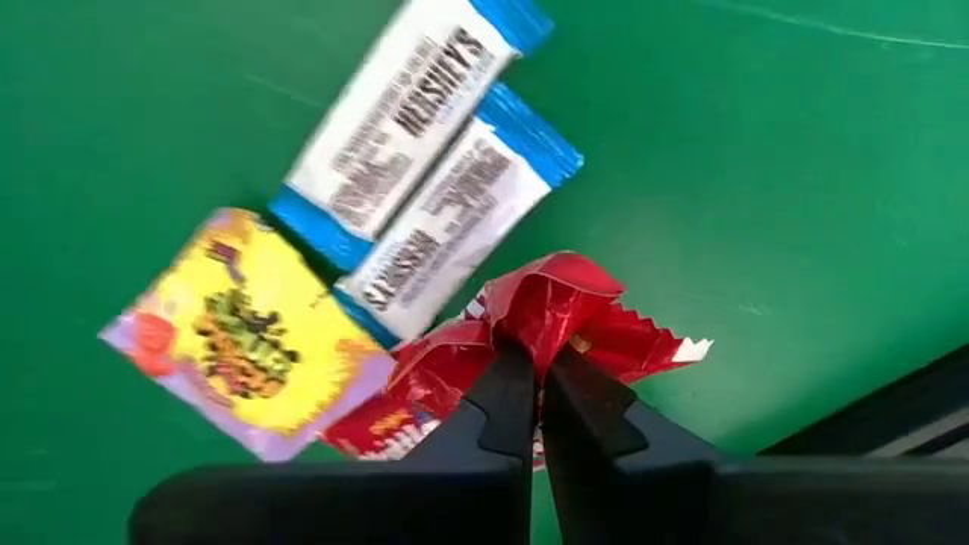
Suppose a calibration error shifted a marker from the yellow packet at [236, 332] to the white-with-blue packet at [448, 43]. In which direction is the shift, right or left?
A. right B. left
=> A
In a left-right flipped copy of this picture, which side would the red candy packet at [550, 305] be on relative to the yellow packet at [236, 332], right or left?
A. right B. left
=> B
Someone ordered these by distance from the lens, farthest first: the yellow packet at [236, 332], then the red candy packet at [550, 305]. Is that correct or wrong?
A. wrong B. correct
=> B
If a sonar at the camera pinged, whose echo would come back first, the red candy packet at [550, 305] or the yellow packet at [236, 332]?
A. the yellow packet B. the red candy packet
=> B
